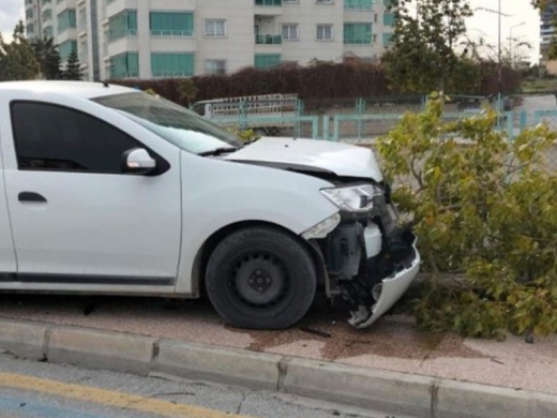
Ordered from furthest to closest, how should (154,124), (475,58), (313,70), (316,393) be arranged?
(313,70), (475,58), (154,124), (316,393)

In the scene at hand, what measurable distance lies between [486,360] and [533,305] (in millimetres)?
601

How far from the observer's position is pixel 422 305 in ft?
16.8

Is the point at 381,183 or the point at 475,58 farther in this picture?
the point at 475,58

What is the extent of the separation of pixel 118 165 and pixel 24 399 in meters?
1.56

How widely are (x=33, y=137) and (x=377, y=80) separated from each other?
48.9 m

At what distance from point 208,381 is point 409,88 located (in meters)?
32.3

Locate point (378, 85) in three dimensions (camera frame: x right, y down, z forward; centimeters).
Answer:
(683, -852, 5233)

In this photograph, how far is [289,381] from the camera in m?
4.26

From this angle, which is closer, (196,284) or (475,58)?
(196,284)

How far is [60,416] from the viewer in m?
3.93

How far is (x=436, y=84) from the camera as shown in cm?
3510

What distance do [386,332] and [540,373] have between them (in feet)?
3.31

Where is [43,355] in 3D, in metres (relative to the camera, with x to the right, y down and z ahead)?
(-1.54, 0.96, 4.80)

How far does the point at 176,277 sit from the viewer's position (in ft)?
15.7

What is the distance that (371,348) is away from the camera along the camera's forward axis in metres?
4.62

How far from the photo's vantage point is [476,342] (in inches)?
188

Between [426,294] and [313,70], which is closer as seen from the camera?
[426,294]

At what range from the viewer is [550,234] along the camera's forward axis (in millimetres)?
5208

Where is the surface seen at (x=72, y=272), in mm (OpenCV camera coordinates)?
(-1371, 425, 4868)

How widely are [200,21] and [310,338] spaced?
54440 mm

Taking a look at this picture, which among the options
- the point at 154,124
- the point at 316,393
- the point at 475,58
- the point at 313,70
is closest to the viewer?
the point at 316,393

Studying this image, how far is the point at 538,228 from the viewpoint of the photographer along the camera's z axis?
5268 mm
